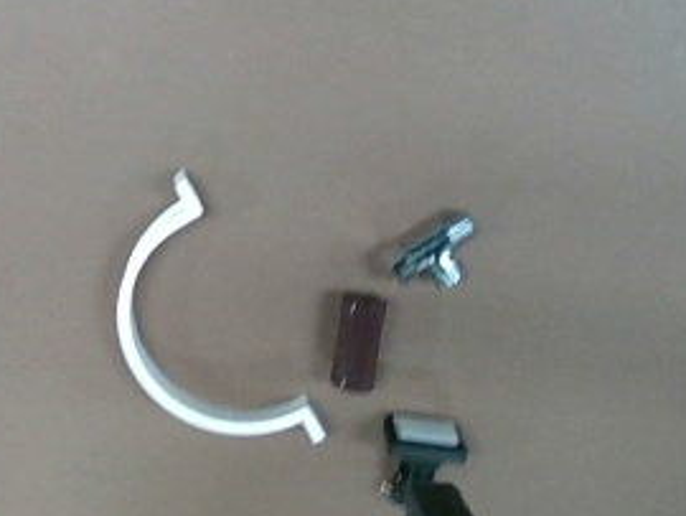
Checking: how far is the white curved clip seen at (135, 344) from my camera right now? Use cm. 64.4 centimeters.
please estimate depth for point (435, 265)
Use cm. 65.3 centimeters.
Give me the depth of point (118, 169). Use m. 0.629 meters.
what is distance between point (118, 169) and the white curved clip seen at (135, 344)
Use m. 0.116 meters.
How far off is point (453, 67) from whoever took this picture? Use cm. 63.8 centimeters.
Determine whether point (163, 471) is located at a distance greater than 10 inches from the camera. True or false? True.
